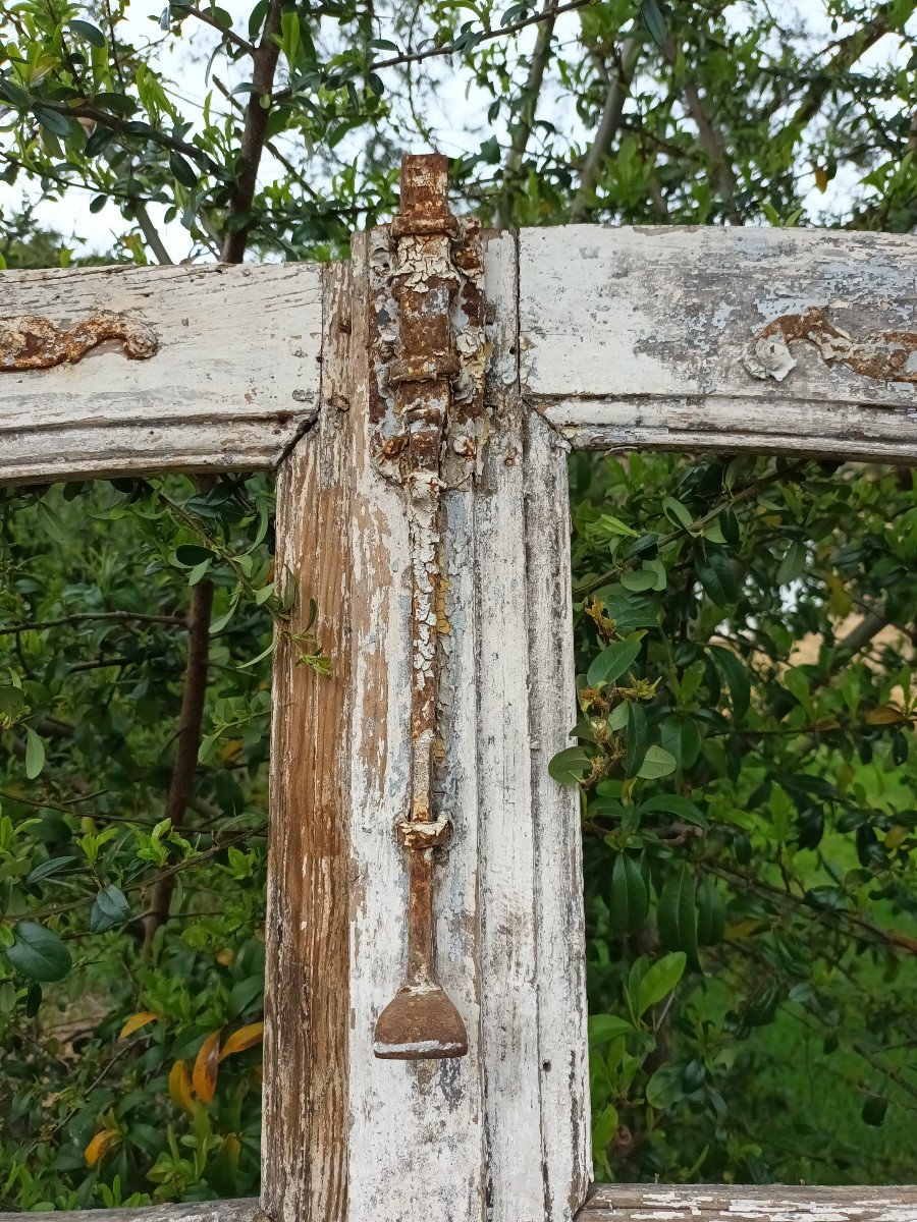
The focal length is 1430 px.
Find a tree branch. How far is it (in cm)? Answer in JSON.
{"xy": [183, 741], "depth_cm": 72.6}
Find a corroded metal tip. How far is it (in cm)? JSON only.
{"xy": [420, 1026], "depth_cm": 42.9}
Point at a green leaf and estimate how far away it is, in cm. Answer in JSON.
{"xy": [679, 915], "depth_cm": 58.0}
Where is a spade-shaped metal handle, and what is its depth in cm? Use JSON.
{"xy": [420, 990], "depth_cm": 43.9}
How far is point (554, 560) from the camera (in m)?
0.493
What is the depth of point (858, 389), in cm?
49.7
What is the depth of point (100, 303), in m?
0.503
